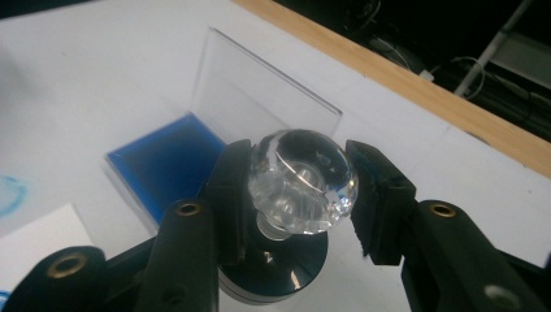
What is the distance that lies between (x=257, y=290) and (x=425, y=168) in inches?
9.18

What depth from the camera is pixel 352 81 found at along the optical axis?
361 millimetres

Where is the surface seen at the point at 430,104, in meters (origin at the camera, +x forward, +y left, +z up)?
(0.373, -0.208, 0.069)

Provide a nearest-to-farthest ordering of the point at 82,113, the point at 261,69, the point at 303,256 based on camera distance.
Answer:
the point at 303,256, the point at 261,69, the point at 82,113

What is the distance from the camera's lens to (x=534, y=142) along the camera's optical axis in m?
0.342

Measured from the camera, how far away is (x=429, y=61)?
1.632 meters

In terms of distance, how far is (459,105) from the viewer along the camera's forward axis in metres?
0.378

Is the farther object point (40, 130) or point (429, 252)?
point (40, 130)

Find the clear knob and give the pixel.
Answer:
[302,178]

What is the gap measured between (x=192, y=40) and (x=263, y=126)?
0.233 m

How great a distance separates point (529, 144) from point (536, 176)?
0.078 m

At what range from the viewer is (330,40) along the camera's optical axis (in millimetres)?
460

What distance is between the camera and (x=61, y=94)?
0.299m

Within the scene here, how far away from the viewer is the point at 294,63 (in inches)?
14.78

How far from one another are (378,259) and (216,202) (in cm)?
5.1

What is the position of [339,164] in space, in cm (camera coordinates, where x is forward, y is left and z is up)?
(9.1, -2.1, -0.2)

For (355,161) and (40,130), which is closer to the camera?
(355,161)

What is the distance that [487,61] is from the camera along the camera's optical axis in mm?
1341
